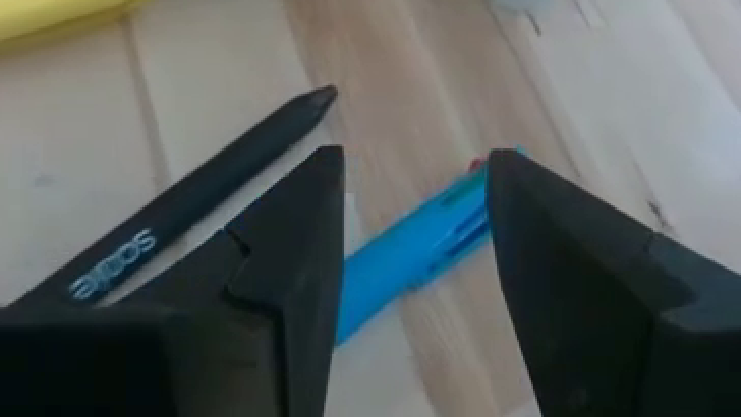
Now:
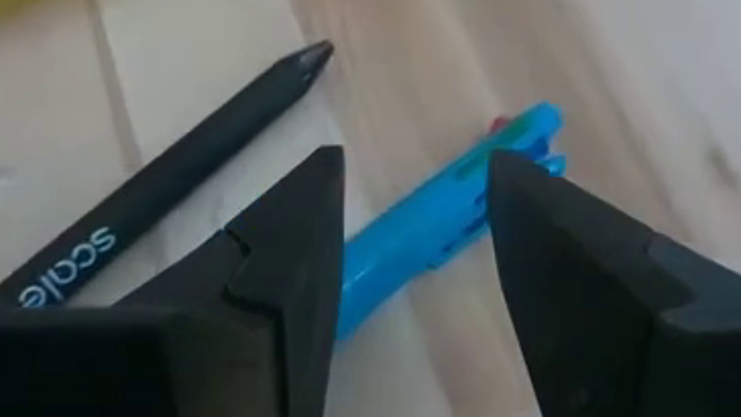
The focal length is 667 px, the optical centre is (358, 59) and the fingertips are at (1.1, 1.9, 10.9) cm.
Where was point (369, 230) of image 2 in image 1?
[363, 251]
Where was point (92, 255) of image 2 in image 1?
[136, 253]
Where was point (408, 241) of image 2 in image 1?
[397, 261]
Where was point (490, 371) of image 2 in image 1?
[465, 382]
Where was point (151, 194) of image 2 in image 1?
[184, 204]
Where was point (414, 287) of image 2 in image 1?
[401, 303]
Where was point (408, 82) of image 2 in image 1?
[397, 126]
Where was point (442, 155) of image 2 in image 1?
[427, 190]
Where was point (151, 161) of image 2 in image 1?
[183, 177]
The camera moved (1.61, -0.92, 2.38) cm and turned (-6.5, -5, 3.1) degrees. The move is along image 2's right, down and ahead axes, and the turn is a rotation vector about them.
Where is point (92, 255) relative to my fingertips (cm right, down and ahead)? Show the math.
In image 1: (136, 253)
Lens distortion: small
With the camera's turn undone = (136, 253) rotated by (6.5, 5, -3.1) degrees = (212, 179)
Parallax in x = 212 - 92 = 120 px
Pixels from centre = 212 - 358 = -146 px
Depth = (focal length · move right - pixels from centre · move ahead) / parallax = (667 · 1.61 - (-146) · 2.38) / 120 = (1073.87 - (-347.48)) / 120 = 1421.35 / 120 = 11.8 cm
Right of the camera = (x - centre x) · depth / focal length = (92 - 358) · 11.8 / 667 = -4.7 cm
Down from the camera = (y - centre y) · depth / focal length = (255 - 59) · 11.8 / 667 = 3.5 cm
From the fingertips = (right, down, depth) - fingertips = (-4.7, 3.5, 11.8) - (1.1, 1.9, 10.9) = (-5.8, 1.6, 0.9) cm
Is that point where the fingertips would close? no
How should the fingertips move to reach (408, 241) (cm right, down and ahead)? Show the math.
In image 1: (397, 261)
Lens distortion: small
With the camera's turn undone = (397, 261) rotated by (6.5, 5, -3.1) degrees = (463, 178)
Parallax in y = 178 - 241 = -63 px
Pixels from centre = 178 - 59 = 119 px
Depth = (focal length · move down - pixels from centre · move ahead) / parallax = (667 · (-0.92) - 119 · 2.38) / (-63) = (-613.64 - 283.22) / (-63) = -896.86 / (-63) = 14.2 cm
Right of the camera = (x - centre x) · depth / focal length = (408 - 358) · 14.2 / 667 = 1.1 cm
Down from the camera = (y - centre y) · depth / focal length = (241 - 59) · 14.2 / 667 = 3.9 cm
From the fingertips = (right, down, depth) - fingertips = (1.1, 3.9, 14.2) - (1.1, 1.9, 10.9) = (0.0, 2.0, 3.3) cm
Is that point where the fingertips would close? no
